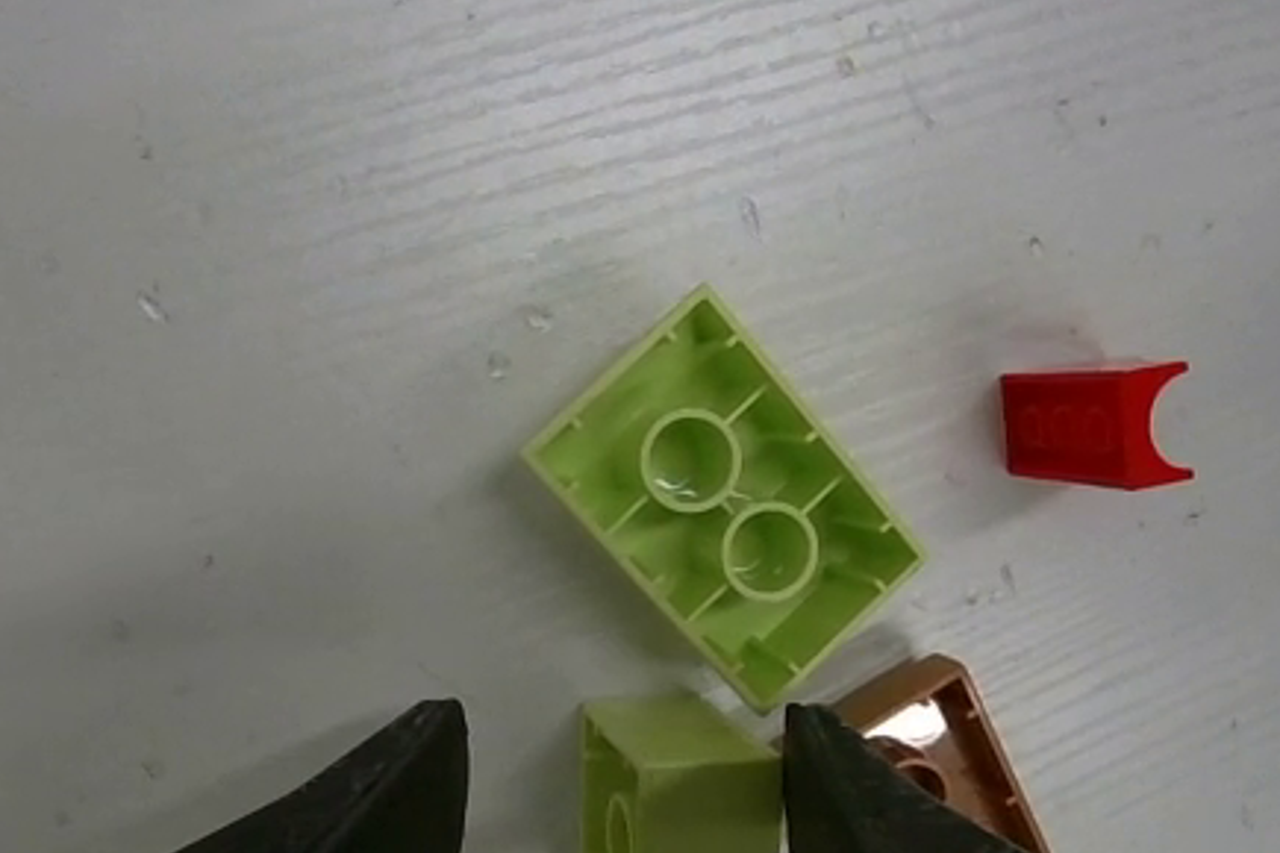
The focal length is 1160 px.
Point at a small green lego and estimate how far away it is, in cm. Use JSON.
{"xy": [690, 460], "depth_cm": 14.8}
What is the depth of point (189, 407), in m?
0.150
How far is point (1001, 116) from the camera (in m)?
0.170
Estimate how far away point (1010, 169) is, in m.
0.171
